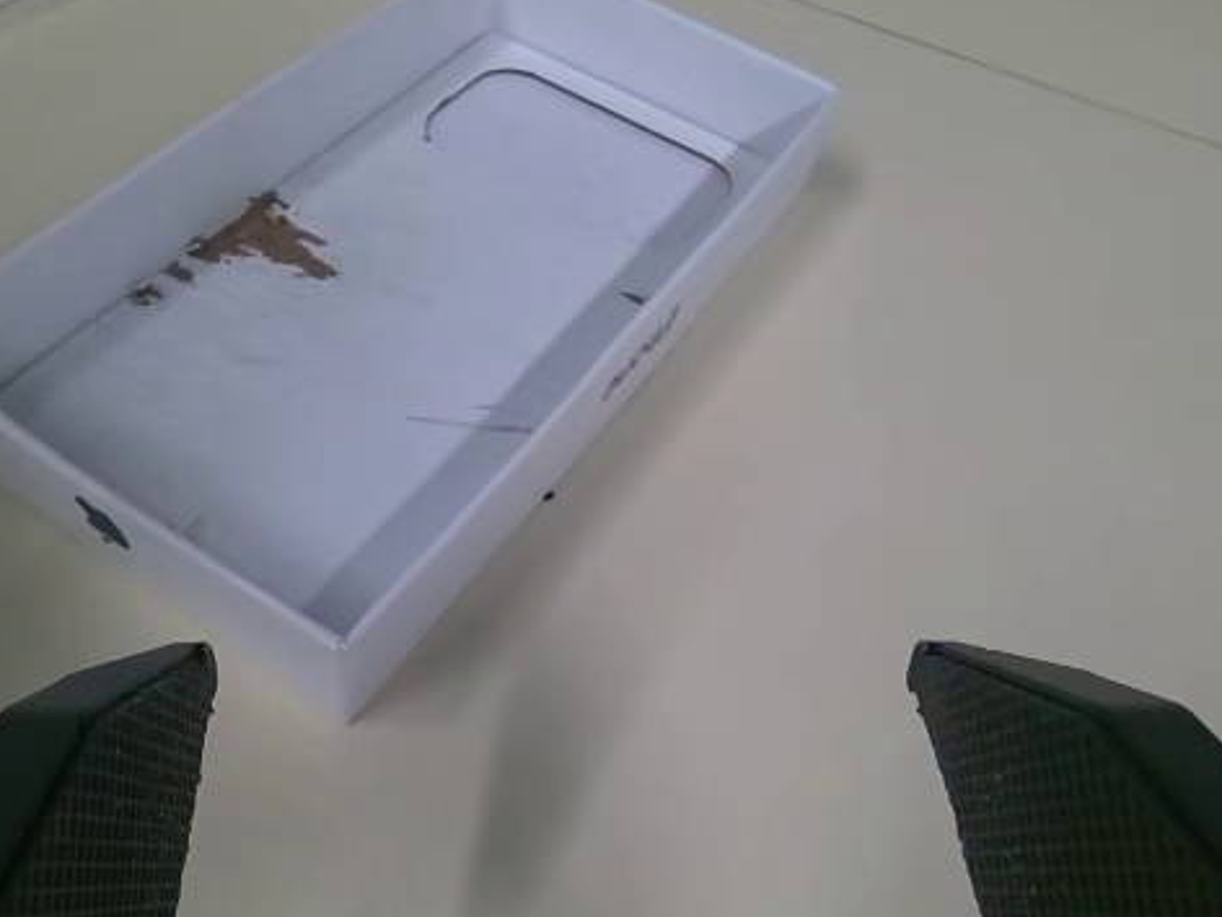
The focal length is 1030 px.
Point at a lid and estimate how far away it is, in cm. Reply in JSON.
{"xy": [387, 299], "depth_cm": 22.9}
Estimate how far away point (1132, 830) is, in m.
0.068
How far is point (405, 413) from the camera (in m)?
0.211
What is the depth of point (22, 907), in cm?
6.1
